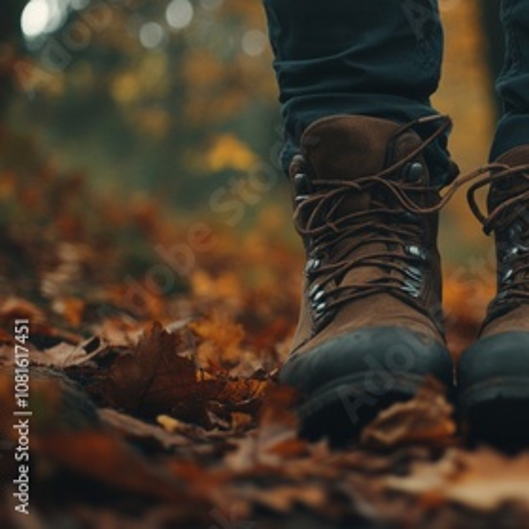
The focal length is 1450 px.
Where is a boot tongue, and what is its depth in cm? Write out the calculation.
Location: (354, 163)
Endpoints: (352, 116), (365, 282)
Span in pixels = √((365 - 352)² + (282 - 116)²) = 167 px
Actual span ≈ 10.9 cm
Distance = focal length · actual span / span in pixels = 1450 · 10.9 / 167 = 94.6 cm
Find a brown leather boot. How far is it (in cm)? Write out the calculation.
Location: (367, 271)
Endpoints: (348, 437), (375, 119)
Span in pixels = √((375 - 348)² + (437 - 119)²) = 319 px
Actual span ≈ 20.7 cm
Distance = focal length · actual span / span in pixels = 1450 · 20.7 / 319 = 94.1 cm
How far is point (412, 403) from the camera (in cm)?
82.5
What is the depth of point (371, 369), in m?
0.848
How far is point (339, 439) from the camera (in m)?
0.858
